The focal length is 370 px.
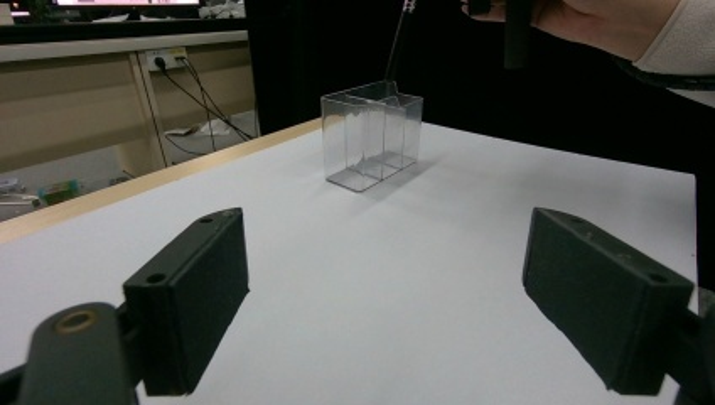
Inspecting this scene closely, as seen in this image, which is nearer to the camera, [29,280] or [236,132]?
[29,280]

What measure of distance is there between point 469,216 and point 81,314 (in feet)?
1.18

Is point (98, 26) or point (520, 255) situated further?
point (98, 26)

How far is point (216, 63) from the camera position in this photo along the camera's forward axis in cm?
166.4

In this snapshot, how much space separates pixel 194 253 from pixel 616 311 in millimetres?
86

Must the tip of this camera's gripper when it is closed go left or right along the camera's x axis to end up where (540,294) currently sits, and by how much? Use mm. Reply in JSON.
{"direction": "right", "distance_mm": 40}

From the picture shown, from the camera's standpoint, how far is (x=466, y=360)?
229 mm

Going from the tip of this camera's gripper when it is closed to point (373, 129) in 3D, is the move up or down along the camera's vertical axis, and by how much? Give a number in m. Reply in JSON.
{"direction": "up", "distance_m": 0.087}

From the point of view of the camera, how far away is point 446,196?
419 millimetres

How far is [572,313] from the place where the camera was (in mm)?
85

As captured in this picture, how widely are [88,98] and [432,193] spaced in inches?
58.29

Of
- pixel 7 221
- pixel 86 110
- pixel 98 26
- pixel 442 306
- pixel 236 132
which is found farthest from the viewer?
pixel 236 132

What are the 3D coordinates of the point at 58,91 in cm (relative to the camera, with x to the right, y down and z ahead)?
(-105.3, -38.9, 127.7)

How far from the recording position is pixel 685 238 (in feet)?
1.16

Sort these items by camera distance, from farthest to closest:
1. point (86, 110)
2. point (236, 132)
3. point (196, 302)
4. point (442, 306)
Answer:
point (236, 132)
point (86, 110)
point (442, 306)
point (196, 302)

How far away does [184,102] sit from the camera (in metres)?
1.62

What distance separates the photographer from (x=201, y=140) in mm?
1997

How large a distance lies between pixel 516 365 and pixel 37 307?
329 mm

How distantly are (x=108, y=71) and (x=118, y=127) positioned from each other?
8.53 inches

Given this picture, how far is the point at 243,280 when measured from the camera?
99mm

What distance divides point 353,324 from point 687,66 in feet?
1.16

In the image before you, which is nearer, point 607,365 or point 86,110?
point 607,365

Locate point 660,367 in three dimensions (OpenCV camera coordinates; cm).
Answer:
(5.8, 3.1, 6.9)

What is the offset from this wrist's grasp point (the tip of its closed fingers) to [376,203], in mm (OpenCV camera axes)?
(12, -6, 290)

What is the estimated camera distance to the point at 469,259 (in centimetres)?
31.9

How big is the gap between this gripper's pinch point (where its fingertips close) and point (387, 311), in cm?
16.7

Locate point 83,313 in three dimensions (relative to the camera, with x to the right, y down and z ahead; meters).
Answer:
(-0.046, 0.019, 0.062)
